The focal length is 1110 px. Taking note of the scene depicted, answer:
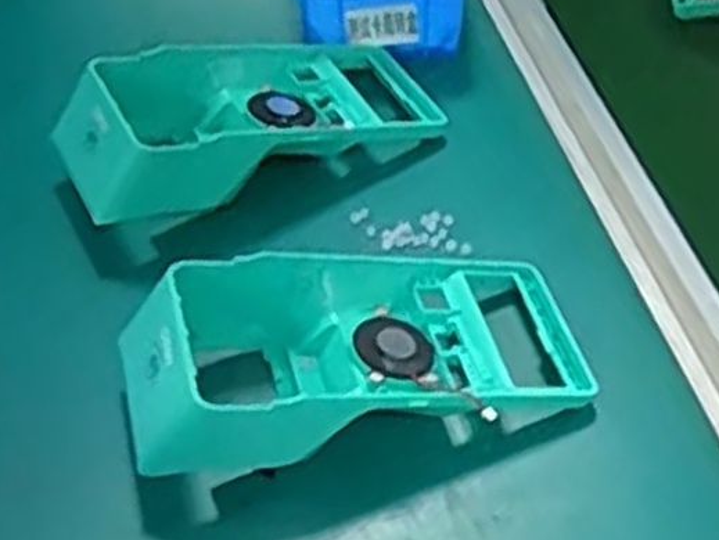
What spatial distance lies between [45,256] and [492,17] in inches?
10.82

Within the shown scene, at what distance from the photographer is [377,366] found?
17.86 inches

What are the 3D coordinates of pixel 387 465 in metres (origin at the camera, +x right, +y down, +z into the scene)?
(0.011, 0.081, 0.449)

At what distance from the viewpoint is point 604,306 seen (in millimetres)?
502

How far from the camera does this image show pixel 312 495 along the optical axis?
0.44 metres

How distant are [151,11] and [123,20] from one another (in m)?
0.02

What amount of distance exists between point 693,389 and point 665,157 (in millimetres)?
371

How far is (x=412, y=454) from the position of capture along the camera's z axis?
1.487 feet

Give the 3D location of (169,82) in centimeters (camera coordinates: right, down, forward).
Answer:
(-9.9, -9.7, 58.3)

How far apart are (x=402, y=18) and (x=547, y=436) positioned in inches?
10.74

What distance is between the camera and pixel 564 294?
1.654ft

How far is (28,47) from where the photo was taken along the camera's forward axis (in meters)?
0.71

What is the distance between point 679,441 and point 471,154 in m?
0.20

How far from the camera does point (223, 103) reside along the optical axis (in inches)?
23.31

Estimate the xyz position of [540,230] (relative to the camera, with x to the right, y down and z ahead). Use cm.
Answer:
(8.7, -1.8, 53.6)

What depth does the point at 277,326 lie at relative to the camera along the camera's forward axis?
489 mm

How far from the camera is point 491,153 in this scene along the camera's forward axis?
0.57 m
